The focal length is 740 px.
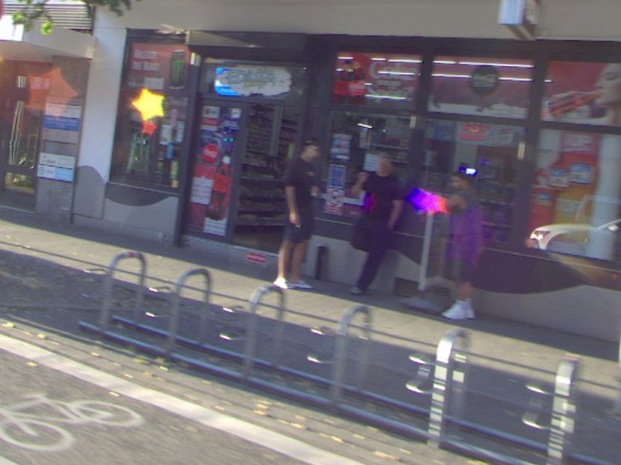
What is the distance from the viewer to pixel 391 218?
9.53 m

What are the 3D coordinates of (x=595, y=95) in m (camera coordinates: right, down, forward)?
(3.23, -1.51, 8.60)

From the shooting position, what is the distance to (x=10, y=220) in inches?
471

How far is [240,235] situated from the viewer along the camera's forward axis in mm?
12826

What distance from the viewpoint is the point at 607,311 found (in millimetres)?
8636

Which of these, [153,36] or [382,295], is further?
[153,36]

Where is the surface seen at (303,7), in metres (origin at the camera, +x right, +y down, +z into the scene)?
(-0.11, -3.07, 10.28)

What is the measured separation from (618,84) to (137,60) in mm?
7123

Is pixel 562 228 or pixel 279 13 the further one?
pixel 279 13

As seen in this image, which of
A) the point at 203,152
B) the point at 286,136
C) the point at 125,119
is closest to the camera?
the point at 203,152

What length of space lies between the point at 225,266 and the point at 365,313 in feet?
8.66

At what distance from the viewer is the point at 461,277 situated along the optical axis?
866cm

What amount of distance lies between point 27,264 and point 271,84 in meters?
4.22

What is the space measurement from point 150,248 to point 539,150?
18.4ft

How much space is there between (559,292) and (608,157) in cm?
159

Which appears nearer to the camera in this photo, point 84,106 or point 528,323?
point 528,323

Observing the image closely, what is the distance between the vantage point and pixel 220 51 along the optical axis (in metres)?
10.5

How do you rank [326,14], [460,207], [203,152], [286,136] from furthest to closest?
[286,136]
[203,152]
[326,14]
[460,207]

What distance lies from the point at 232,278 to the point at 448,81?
3643mm

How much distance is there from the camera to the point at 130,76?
11.7 meters

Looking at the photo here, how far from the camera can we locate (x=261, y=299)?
27.4 ft

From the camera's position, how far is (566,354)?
7824mm

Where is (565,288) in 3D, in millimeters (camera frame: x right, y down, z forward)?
(2913, 602, 8843)
